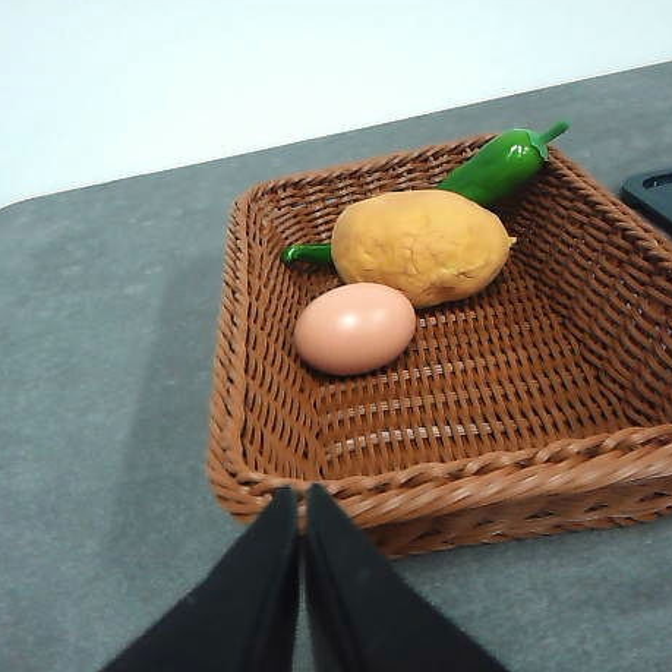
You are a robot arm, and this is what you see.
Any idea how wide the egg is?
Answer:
4.2 cm
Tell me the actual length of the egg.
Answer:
6.0 cm
